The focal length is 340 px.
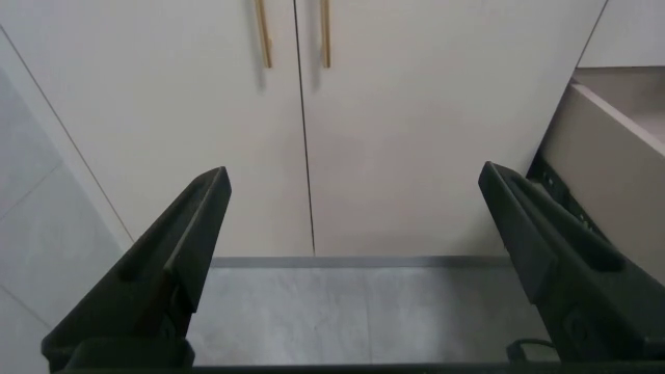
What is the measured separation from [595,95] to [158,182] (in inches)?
30.57

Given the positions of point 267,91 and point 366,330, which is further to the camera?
point 366,330

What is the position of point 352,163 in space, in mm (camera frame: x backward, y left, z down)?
(-618, -36, -50)

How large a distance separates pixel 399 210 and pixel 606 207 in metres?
0.34

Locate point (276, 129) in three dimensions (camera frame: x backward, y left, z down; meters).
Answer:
(-0.566, 0.094, -0.103)

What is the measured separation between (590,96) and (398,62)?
11.95 inches

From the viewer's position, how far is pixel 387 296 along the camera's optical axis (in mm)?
848

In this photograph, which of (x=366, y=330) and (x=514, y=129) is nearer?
(x=514, y=129)

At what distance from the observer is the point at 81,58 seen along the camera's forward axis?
0.47m

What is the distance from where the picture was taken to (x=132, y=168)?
0.61 meters

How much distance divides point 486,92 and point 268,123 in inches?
13.91

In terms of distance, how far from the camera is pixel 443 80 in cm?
51.1

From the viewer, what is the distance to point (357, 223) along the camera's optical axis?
727 mm

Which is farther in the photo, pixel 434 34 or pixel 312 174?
pixel 312 174

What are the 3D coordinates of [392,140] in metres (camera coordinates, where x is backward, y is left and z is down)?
(-0.584, -0.103, -0.087)

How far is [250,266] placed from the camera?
0.90 meters

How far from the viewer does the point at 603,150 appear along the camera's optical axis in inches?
18.77

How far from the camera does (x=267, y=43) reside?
1.479ft

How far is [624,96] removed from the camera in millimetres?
539

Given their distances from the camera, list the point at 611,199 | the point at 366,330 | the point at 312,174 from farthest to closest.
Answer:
the point at 366,330, the point at 312,174, the point at 611,199

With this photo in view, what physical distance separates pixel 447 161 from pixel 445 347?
439mm

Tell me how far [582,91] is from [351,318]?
649mm

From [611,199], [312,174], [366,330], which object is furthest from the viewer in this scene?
[366,330]
